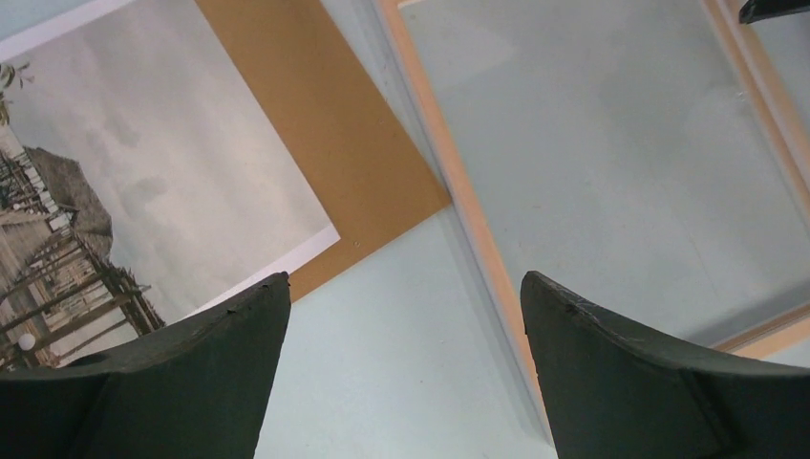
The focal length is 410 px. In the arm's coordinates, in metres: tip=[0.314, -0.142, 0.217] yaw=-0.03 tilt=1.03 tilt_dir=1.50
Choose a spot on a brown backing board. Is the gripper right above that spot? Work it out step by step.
Brown backing board: at (375, 185)
Spot straight below the gripper: (390, 291)
Offset right in the image ≈ -0.013 m
Offset up in the image ≈ 0.092 m
Image right, in the arm's axes = (cos(yaw), sin(yaw)) = (cos(-0.03), sin(-0.03)) = (1.000, -0.030)
Image up, in the arm's axes = (-sin(yaw), cos(yaw)) = (0.030, 1.000)
Move = offset right · image right + offset up · image up = -0.013 · (1.000, -0.030) + 0.092 · (0.030, 1.000) = (-0.010, 0.092) m
Goal = tip + move = (0.314, -0.142) + (-0.010, 0.092) = (0.304, -0.050) m
Length of the move = √((-0.010)² + 0.092²) = 0.093 m
Lined up (within 0.02 m)? 0.093 ≥ 0.02, so no
